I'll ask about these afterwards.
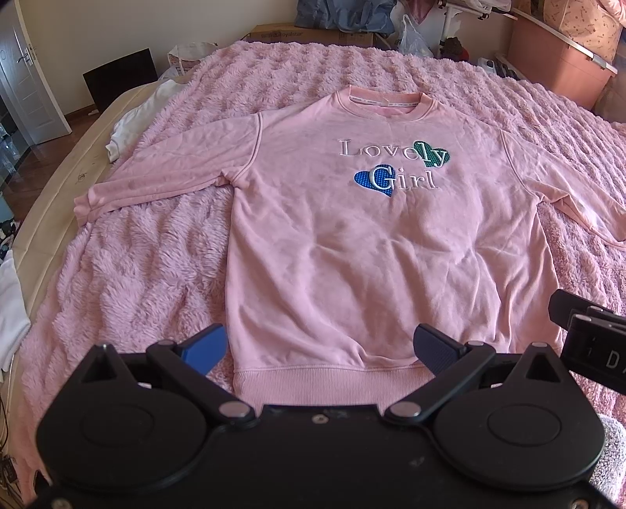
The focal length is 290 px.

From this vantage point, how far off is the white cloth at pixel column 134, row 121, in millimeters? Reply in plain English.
Around 709 mm.
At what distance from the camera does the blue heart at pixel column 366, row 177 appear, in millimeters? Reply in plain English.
Approximately 480 mm.
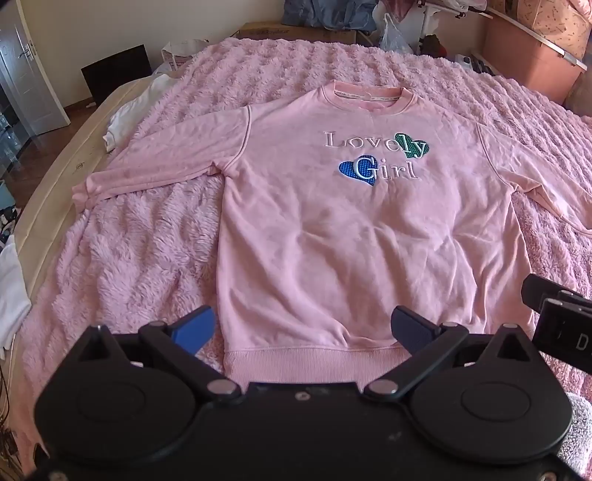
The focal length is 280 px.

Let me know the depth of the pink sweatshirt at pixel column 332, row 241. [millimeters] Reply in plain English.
Around 413 mm.
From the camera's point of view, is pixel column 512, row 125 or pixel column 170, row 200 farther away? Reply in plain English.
I'd go with pixel column 512, row 125.
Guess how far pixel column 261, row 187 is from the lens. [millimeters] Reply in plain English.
453 mm or so.
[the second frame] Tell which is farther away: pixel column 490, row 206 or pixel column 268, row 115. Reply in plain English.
That's pixel column 268, row 115.
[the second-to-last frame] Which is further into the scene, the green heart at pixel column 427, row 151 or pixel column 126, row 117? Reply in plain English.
Pixel column 126, row 117 is further.
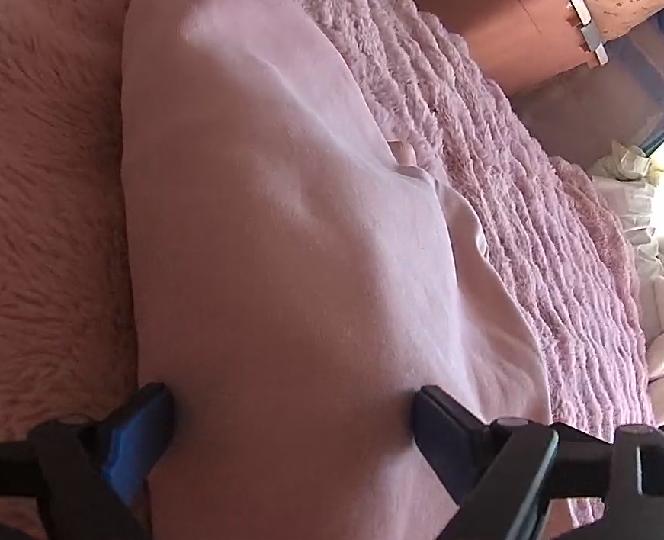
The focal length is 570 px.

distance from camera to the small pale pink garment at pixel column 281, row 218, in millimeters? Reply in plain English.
142 mm.
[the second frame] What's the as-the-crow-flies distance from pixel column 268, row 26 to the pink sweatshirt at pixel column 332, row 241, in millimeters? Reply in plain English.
That's roughly 1513 mm.
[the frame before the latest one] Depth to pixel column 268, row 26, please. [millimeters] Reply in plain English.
Its depth is about 1240 mm.
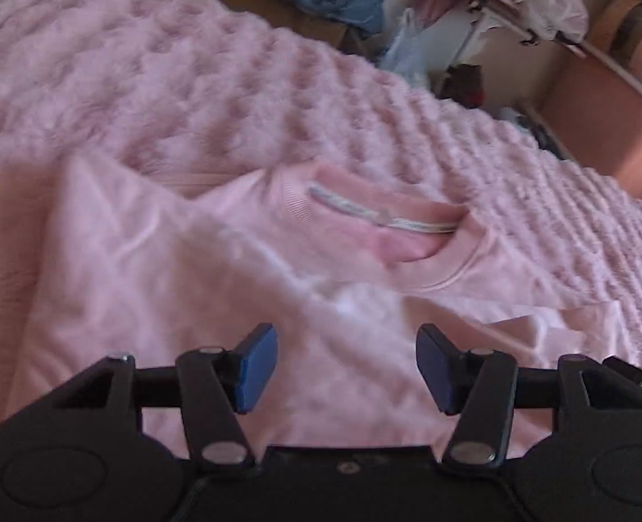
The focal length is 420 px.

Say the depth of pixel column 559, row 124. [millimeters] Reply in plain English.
It's roughly 1310 mm from the lens.
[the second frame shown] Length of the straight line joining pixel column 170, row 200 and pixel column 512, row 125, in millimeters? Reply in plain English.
I'd say 894 mm.
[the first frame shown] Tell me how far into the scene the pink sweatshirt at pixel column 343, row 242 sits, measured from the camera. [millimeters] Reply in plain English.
Somewhere near 424 mm.
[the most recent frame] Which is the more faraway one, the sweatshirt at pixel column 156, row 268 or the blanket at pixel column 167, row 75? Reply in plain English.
The more distant is the blanket.
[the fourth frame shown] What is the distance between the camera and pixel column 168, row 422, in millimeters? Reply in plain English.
Its depth is about 186 mm.
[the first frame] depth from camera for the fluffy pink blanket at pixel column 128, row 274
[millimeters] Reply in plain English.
381 mm.
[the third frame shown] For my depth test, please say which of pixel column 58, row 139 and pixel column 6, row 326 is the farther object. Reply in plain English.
Pixel column 58, row 139 is further.
